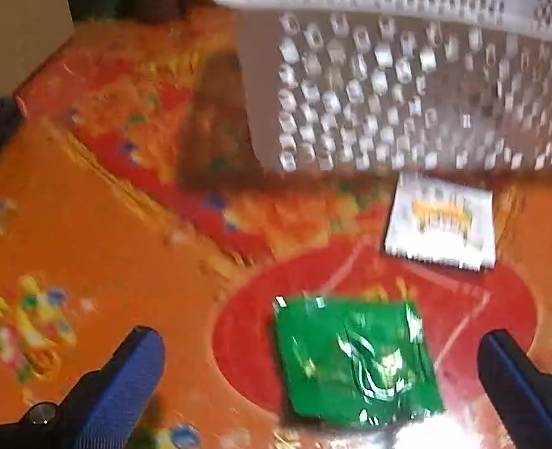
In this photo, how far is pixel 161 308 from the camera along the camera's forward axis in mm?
197

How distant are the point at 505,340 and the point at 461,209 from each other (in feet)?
0.471

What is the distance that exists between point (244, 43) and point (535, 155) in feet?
0.680

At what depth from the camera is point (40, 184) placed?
264 millimetres

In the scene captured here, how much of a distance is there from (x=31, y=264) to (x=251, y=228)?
14.7 centimetres

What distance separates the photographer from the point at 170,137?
29.3 cm

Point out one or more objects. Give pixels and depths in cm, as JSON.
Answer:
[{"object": "green foil packet", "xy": [360, 362], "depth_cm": 15.8}, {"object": "round table", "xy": [46, 231], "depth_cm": 23.3}, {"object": "white perforated basket", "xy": [420, 72], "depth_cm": 17.7}]

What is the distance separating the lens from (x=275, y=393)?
16.7cm

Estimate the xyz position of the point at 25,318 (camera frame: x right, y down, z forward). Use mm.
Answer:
(-149, 55, 191)

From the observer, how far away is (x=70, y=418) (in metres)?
0.070

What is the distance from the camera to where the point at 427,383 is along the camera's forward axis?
0.151m

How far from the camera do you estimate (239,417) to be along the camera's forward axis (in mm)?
160

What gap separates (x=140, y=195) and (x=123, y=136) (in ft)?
0.249

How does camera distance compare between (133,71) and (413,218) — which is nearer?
(413,218)

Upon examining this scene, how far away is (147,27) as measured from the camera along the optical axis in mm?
463

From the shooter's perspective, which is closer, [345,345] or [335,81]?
[345,345]

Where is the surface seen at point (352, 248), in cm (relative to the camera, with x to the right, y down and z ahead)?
(4.3, 1.4, 21.9)

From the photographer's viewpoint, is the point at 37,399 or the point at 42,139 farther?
the point at 42,139
